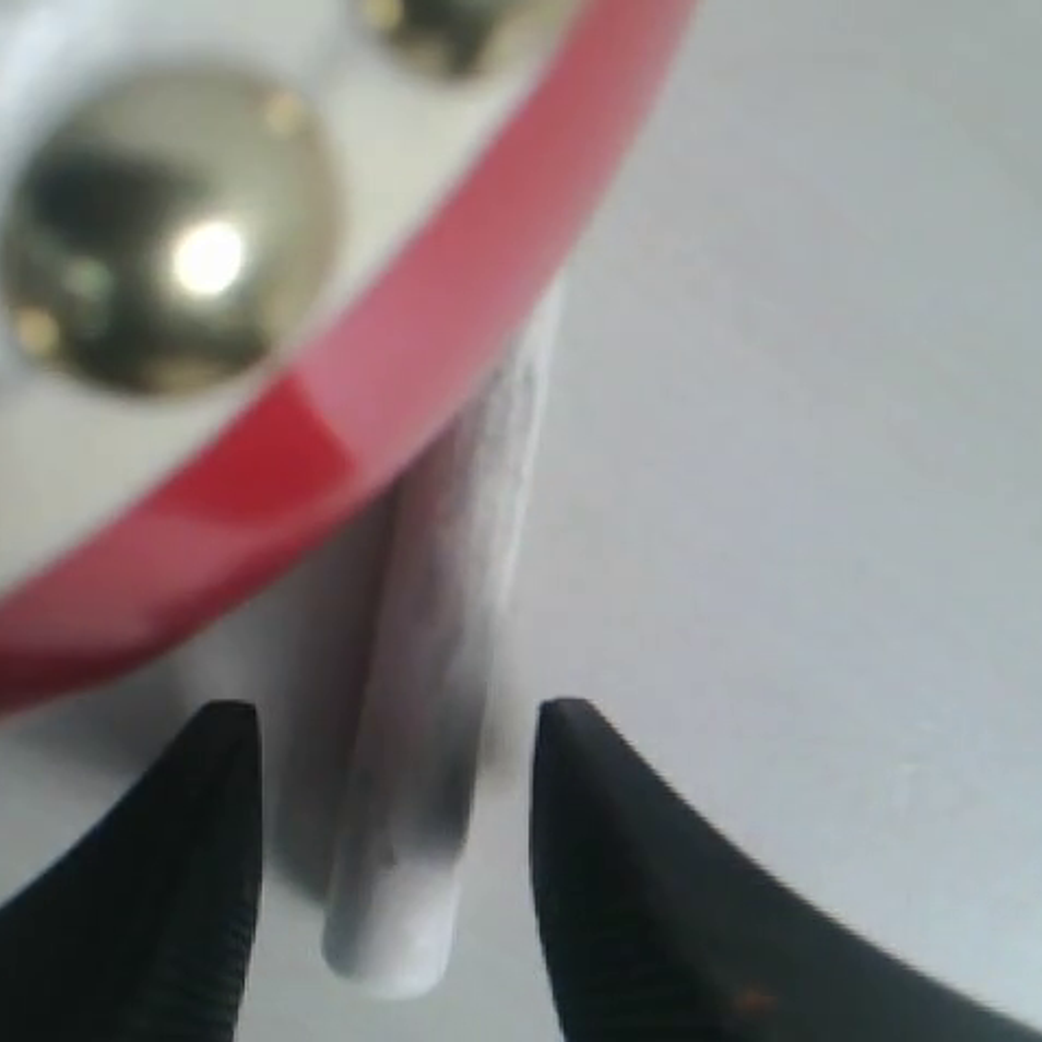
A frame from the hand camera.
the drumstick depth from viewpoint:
4.9 inches
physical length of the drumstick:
2.7 inches
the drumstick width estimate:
0.5 inches
